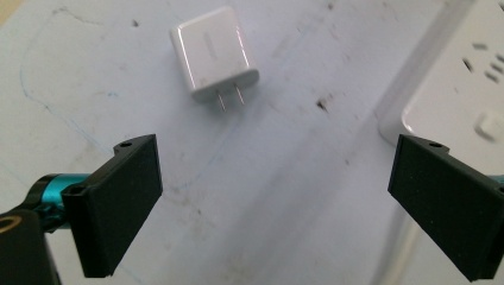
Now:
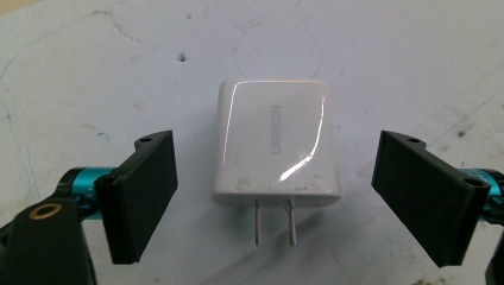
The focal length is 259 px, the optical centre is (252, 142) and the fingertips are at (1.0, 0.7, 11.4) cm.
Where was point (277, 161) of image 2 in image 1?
[216, 63]
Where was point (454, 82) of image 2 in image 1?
out of view
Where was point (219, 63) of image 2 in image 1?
[162, 18]
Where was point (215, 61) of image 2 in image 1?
[159, 17]
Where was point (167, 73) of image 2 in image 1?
[130, 38]
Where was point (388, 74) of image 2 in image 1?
out of view
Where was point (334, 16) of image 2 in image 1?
out of view
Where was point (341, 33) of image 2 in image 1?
out of view
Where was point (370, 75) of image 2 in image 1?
out of view
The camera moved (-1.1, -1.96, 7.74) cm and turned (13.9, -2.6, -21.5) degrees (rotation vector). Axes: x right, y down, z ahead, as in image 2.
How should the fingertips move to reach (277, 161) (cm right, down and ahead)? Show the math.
Same point in image 1: (216, 63)
Lens distortion: small
Corrected for the turn = (216, 63) rotated by (-13.9, 2.6, 21.5) degrees = (248, 122)
Shift in y = 122 - 161 = -39 px
Pixels from centre = 122 - 142 = -20 px
Depth = (focal length * move down - pixels from centre * move ahead) / shift = (259 * (-1.96) - (-20) * 7.74) / (-39) = (-507.64 - (-154.8)) / (-39) = -352.84 / (-39) = 9.0 cm
Right of the camera = (x - centre x) * depth / focal length = (277 - 252) * 9.0 / 259 = 0.9 cm
Down from the camera = (y - centre y) * depth / focal length = (161 - 142) * 9.0 / 259 = 0.7 cm
From the fingertips = (right, down, depth) - fingertips = (0.9, 0.7, 9.0) - (1.0, 0.7, 11.4) = (-0.1, 0.0, -2.4) cm
If I closed now, would that point be between the fingertips? yes
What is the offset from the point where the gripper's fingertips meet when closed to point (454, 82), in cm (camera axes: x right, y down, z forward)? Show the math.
Same point in image 1: out of view, so can't triangulate
Depth by eye ~ 13.6 cm
Right of the camera ~ 10.8 cm
Down from the camera ~ -3.2 cm
From the fingertips = (right, down, depth) - fingertips = (10.8, -3.2, 13.6) - (1.0, 0.7, 11.4) = (9.8, -3.9, 2.2) cm
If I closed now, would that point be between the fingertips? no
